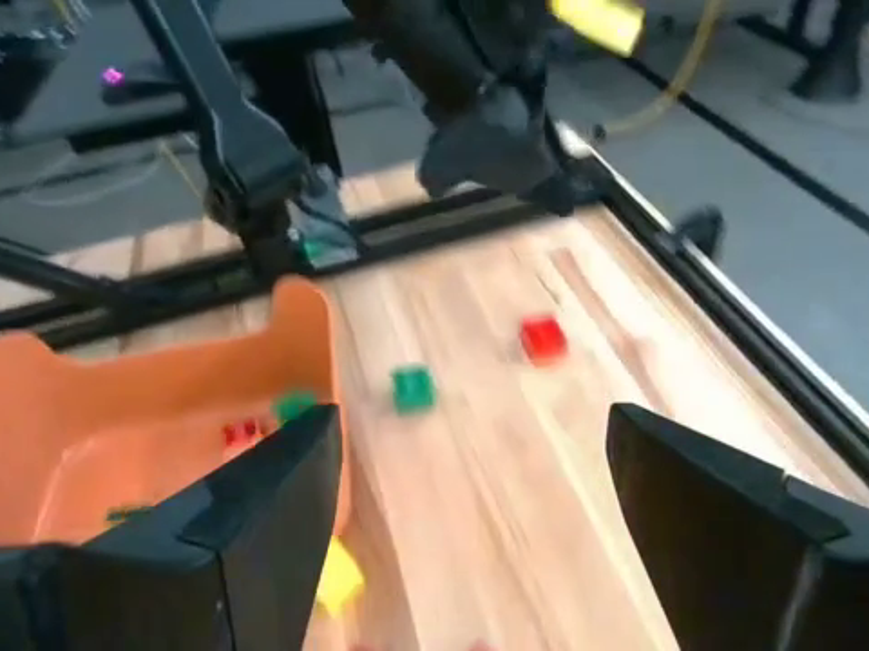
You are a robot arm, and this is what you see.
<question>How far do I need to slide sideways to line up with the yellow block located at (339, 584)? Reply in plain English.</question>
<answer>Close to 66 mm to the left.</answer>
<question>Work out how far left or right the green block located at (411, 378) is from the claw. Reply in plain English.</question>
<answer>That's 23 mm to the left.</answer>
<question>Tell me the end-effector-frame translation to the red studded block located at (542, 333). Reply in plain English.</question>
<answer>Move the gripper 89 mm to the right, 129 mm down and 379 mm forward.</answer>
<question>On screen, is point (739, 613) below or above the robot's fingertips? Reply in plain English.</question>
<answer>Point (739, 613) appears below the robot's fingertips in the shot.</answer>
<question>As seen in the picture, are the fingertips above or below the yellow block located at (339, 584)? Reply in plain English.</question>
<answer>The fingertips appear above the yellow block located at (339, 584) in the picture.</answer>
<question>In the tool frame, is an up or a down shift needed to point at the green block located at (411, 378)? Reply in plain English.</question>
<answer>In the gripper's frame, the vertical direction toward the green block located at (411, 378) is down.</answer>
